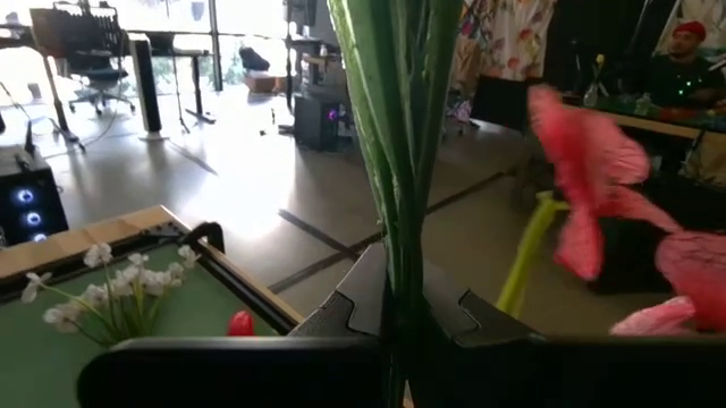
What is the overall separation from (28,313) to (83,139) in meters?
3.742

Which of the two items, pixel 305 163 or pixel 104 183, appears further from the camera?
pixel 305 163

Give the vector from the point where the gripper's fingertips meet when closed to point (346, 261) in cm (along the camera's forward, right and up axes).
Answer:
(199.6, -9.1, -32.6)

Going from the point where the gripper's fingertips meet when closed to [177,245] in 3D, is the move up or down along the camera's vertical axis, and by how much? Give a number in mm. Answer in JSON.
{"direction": "down", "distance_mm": 57}

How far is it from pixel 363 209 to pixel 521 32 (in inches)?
125.13

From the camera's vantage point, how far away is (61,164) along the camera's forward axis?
291.3cm

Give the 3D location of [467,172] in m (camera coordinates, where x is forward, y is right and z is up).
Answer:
(3.554, 1.034, 0.270)

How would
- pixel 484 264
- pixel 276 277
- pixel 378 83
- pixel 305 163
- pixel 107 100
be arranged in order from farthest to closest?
pixel 107 100 → pixel 305 163 → pixel 484 264 → pixel 276 277 → pixel 378 83

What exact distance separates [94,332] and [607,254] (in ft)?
7.254

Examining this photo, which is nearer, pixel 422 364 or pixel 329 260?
pixel 422 364

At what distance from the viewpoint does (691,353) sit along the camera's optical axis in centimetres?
3.4

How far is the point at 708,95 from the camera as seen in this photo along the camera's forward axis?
7.517 feet

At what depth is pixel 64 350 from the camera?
431mm

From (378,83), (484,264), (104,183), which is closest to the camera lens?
(378,83)

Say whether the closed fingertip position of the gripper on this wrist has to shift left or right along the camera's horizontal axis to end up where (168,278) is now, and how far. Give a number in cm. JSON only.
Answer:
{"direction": "left", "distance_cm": 28.0}

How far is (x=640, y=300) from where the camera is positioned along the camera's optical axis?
6.625ft

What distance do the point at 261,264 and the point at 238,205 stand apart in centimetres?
72.4

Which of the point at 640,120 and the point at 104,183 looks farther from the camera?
the point at 104,183

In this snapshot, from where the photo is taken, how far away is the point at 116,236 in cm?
64.5

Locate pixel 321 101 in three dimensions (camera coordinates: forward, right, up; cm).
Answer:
(346.3, -36.6, 93.3)

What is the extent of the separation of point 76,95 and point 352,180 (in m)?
2.989

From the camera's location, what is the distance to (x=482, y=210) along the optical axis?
112.86 inches

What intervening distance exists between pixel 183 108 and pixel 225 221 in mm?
2584

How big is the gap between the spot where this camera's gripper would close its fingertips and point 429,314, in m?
0.042

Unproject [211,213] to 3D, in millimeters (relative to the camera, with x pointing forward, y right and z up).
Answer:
(2460, -996, -86)

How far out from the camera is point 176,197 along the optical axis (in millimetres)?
2608

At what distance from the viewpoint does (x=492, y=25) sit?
14.499ft
